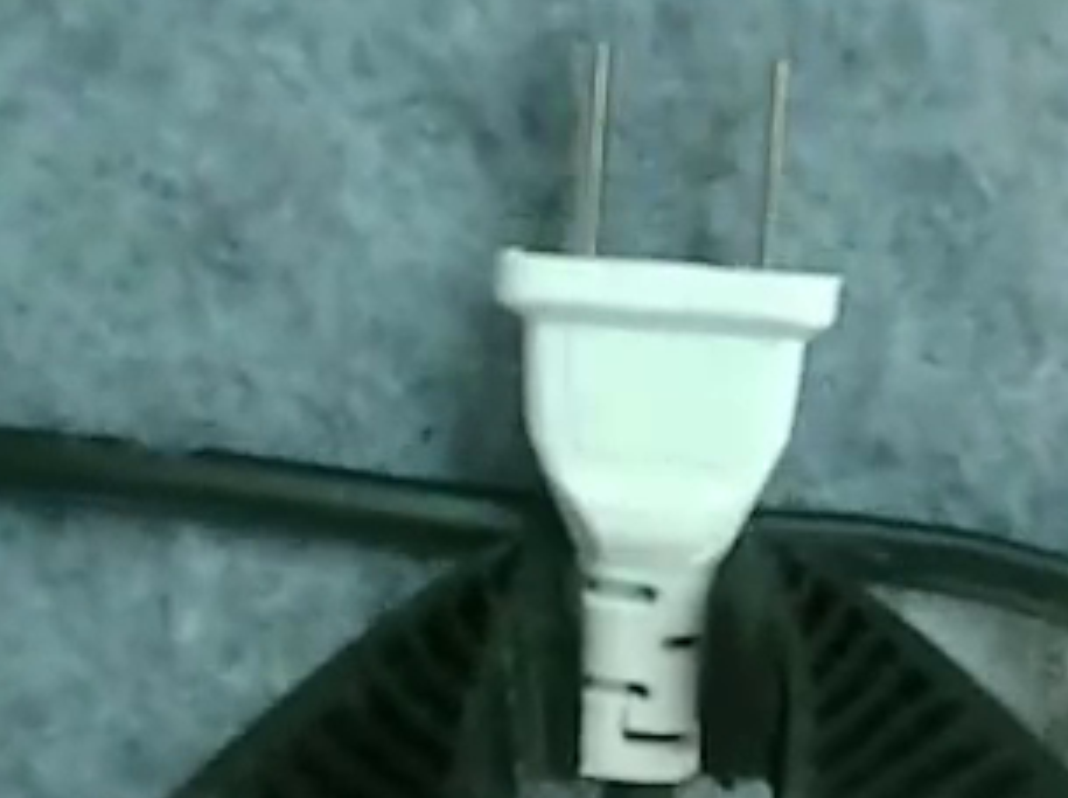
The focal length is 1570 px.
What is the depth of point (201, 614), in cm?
11.9
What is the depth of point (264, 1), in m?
0.116
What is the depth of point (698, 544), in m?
0.108
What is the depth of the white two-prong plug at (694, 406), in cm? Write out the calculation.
Real size ≈ 1.8 cm
Endpoints: (530, 435), (799, 388)
Apparent size = √((799 − 530)² + (435 − 388)²) = 273 px
Distance = focal length × real size ÷ apparent size = 1570 × 1.8 ÷ 273 = 10.4 cm
